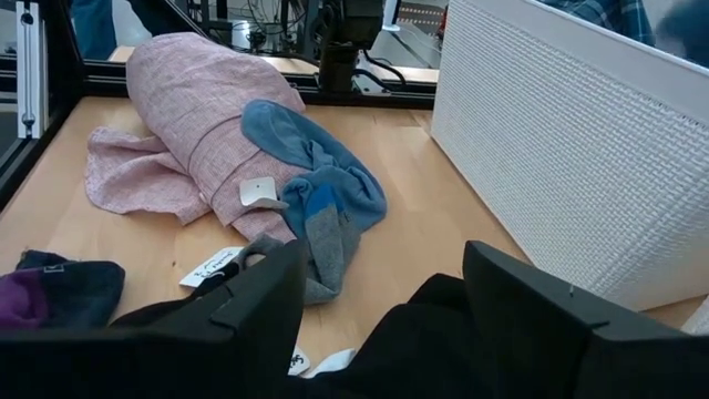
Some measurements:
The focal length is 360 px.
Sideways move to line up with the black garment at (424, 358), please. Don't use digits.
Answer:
right three centimetres
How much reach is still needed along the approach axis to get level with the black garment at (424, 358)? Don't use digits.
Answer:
eight centimetres
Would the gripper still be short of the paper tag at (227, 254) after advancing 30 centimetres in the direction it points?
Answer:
no
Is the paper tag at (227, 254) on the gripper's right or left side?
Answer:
left
